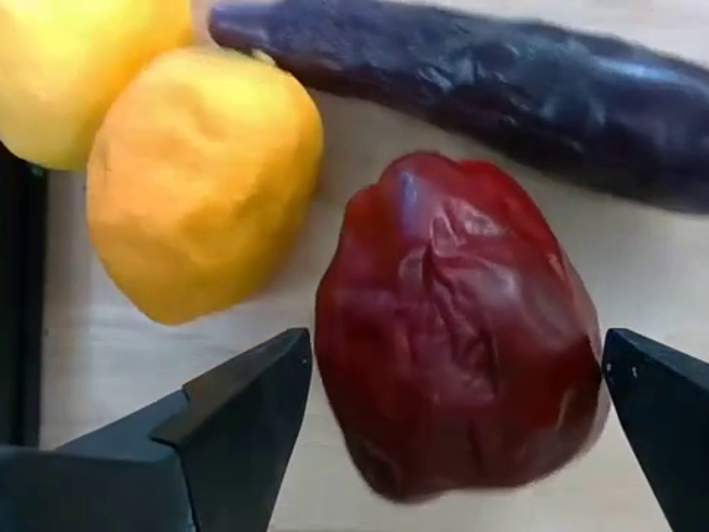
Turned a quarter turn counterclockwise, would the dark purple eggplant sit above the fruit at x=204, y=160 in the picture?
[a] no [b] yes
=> [b] yes
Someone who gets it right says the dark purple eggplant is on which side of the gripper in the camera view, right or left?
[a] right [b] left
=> [a] right
